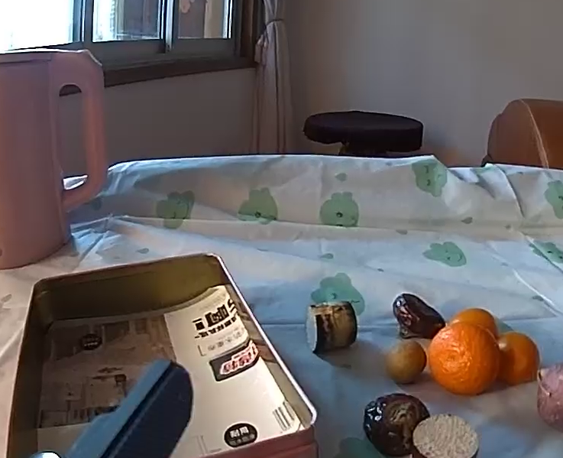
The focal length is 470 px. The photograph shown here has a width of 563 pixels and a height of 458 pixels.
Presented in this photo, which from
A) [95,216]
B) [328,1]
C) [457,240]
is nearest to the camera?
[457,240]

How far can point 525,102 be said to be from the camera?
1.49 m

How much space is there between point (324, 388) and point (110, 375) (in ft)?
0.47

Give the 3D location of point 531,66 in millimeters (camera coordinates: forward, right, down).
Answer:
(2188, 1333, -915)

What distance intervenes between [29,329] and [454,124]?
2.55m

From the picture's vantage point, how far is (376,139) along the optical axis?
2.13m

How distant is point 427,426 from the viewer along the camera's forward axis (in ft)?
0.68

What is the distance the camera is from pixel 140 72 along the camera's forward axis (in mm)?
1632

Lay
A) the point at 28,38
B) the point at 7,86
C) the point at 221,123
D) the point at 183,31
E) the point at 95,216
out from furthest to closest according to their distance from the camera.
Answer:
the point at 221,123
the point at 183,31
the point at 28,38
the point at 95,216
the point at 7,86

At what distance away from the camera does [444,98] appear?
243.8 centimetres

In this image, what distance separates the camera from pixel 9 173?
418mm

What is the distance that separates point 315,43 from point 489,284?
247.8cm

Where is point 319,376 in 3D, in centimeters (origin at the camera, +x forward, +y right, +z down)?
(29.1, 2.2, 9.5)

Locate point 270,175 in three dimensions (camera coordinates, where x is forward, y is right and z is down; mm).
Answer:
(550, -14, -63)

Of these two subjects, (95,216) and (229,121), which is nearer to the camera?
(95,216)

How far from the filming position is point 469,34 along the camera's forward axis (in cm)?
226.7

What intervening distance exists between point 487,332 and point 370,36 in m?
2.53

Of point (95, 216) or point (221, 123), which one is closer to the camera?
point (95, 216)

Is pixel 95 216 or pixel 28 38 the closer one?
pixel 95 216

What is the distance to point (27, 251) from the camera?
0.44 m

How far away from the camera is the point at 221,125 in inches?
88.32

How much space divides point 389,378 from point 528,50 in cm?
250.8

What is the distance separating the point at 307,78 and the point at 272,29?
17.10 inches
